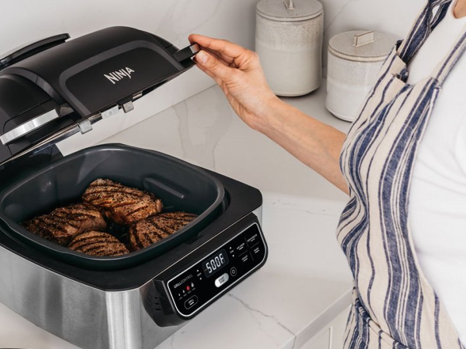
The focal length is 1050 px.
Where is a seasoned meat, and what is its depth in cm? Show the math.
Position in the image: (66, 222)
Endpoints: (25, 228), (102, 216)
Size in pixels = √((102 − 25)² + (228 − 216)²) = 78 px
True size ≈ 10.2 cm
Distance from the camera = focal length × true size / size in pixels = 1050 × 10.2 / 78 = 137.3 cm
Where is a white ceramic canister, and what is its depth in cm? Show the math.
Position in the image: (354, 69)
Endpoints: (335, 115), (370, 31)
Size in pixels = √((370 − 335)² + (115 − 31)²) = 91 px
True size ≈ 14.8 cm
Distance from the camera = focal length × true size / size in pixels = 1050 × 14.8 / 91 = 170.8 cm
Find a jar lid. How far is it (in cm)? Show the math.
Position in the image: (362, 45)
Endpoints: (328, 46), (394, 45)
Size in pixels = √((394 − 328)² + (46 − 45)²) = 66 px
True size ≈ 10.8 cm
Distance from the camera = focal length × true size / size in pixels = 1050 × 10.8 / 66 = 171.8 cm
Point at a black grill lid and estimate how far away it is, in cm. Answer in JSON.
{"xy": [45, 98], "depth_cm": 121.8}
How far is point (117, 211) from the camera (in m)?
1.41
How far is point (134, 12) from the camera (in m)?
1.69
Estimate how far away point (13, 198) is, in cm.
137.2
